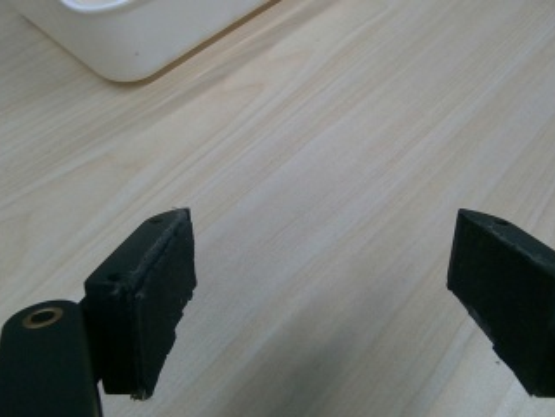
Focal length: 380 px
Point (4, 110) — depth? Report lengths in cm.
21.0cm
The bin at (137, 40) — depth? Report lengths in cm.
19.0cm
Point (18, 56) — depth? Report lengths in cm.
23.3cm
